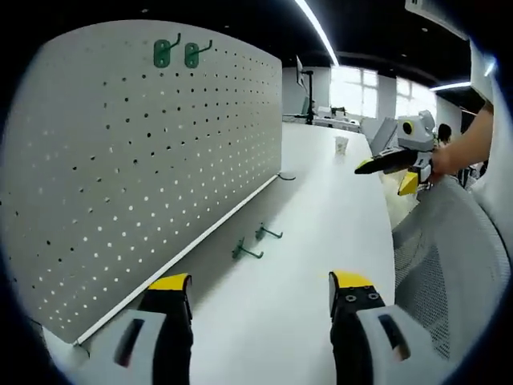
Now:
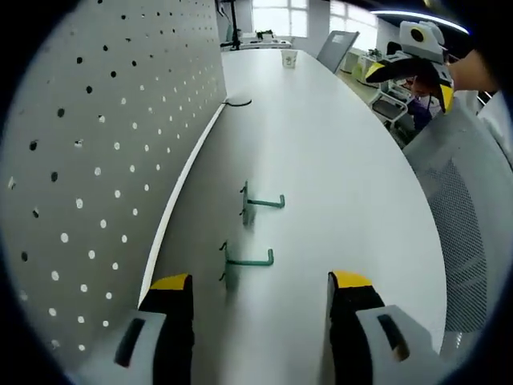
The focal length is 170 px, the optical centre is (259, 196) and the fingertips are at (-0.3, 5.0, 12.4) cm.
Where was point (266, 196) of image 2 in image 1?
[274, 230]
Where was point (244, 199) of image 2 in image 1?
[261, 226]
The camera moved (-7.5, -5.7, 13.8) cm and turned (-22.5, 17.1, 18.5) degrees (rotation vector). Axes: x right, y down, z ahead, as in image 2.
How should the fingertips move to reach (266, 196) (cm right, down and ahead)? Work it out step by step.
In image 1: (274, 230)
Lens distortion: small
With the camera's turn undone = (274, 230) rotated by (22.5, -17.1, -18.5) degrees = (222, 165)
Parallax in x = 222 - 266 = -44 px
Pixels from centre = 222 - 259 = -37 px
Depth = (focal length × move right - pixels from centre × move ahead) / parallax = (170 × (-7.5) - (-37) × 13.8) / (-44) = (-1275 - (-510.6)) / (-44) = -764.4 / (-44) = 17.4 cm
Right of the camera = (x - centre x) × depth / focal length = (266 - 259) × 17.4 / 170 = 0.7 cm
Down from the camera = (y - centre y) × depth / focal length = (196 - 196) × 17.4 / 170 = 0.0 cm
Offset = (right, down, depth) - fingertips = (0.7, 0.0, 17.4) - (-0.3, 5.0, 12.4) = (1.0, -5.0, 5.0) cm
Between the fingers? no
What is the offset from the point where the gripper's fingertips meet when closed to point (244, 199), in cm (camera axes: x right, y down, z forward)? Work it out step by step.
In image 1: (261, 226)
Lens distortion: small
With the camera's turn undone = (261, 226) rotated by (22.5, -17.1, -18.5) degrees = (208, 165)
Parallax in x = 208 - 244 = -36 px
Pixels from centre = 208 - 259 = -51 px
Depth = (focal length × move right - pixels from centre × move ahead) / parallax = (170 × (-7.5) - (-51) × 13.8) / (-36) = (-1275 - (-703.8)) / (-36) = -571.2 / (-36) = 15.9 cm
Right of the camera = (x - centre x) × depth / focal length = (244 - 259) × 15.9 / 170 = -1.4 cm
Down from the camera = (y - centre y) × depth / focal length = (199 - 196) × 15.9 / 170 = 0.3 cm
Offset = (right, down, depth) - fingertips = (-1.4, 0.3, 15.9) - (-0.3, 5.0, 12.4) = (-1.1, -4.7, 3.5) cm
Between the fingers? no
